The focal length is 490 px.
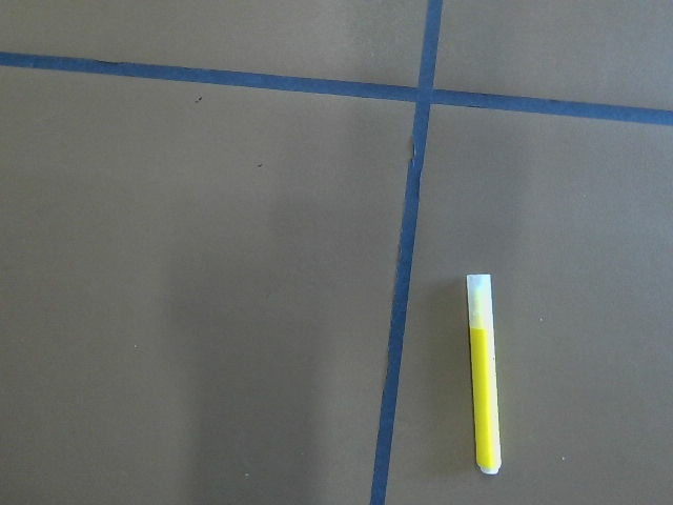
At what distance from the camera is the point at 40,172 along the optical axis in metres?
0.356

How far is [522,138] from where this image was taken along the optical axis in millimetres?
335

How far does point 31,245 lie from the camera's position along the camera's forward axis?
0.356m

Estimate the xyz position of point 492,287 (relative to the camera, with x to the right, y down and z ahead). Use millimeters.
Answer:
(107, 25, 335)

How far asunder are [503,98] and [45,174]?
333mm

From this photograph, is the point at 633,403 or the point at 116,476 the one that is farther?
the point at 116,476

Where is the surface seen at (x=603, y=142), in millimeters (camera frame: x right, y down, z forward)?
(181, -74, 331)

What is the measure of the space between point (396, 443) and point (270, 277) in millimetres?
145

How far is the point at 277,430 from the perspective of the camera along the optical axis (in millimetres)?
343

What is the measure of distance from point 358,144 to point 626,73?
18.9 centimetres

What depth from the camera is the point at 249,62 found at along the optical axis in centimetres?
34.8

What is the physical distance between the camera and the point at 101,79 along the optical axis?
1.163ft

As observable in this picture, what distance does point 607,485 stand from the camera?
328 millimetres

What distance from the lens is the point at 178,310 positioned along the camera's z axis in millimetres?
348

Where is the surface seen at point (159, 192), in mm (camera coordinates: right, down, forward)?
(-129, -42, 350)

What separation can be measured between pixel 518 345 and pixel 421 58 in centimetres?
21.0

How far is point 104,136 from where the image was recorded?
0.354m

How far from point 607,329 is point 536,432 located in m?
0.085

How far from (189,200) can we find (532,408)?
0.280 m
